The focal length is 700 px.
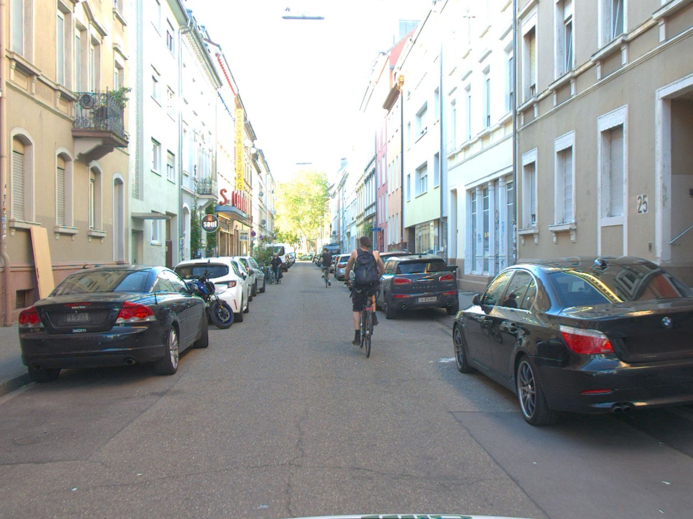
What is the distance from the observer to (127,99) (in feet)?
77.9

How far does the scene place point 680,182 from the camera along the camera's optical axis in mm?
11594

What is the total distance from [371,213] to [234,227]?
12.1 meters

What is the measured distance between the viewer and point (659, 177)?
11689mm

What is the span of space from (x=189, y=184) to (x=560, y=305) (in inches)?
1284

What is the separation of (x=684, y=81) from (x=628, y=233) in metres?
2.98

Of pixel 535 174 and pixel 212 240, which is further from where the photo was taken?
pixel 212 240

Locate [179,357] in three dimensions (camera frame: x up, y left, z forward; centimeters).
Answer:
(-125, 224, 949)

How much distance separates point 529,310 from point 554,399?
3.21 feet

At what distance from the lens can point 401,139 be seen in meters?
41.9

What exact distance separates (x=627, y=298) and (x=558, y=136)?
37.8ft

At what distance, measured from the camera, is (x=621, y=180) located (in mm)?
13552

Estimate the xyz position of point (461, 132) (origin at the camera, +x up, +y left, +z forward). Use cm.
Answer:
(469, -446, 2682)

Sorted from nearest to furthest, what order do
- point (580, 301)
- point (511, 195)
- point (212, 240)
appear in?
point (580, 301), point (511, 195), point (212, 240)

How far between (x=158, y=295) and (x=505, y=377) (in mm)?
4387

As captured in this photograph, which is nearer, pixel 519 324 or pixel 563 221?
pixel 519 324

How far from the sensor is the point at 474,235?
26.0m

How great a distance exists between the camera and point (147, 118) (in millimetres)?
26743

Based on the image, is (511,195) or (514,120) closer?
(514,120)

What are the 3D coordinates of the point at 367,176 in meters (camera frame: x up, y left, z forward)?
(7.71, -2.00, 67.67)

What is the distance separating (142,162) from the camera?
26.3 meters

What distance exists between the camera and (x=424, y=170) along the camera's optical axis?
1390 inches

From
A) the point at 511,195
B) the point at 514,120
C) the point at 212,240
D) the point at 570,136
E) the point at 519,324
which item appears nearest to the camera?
the point at 519,324
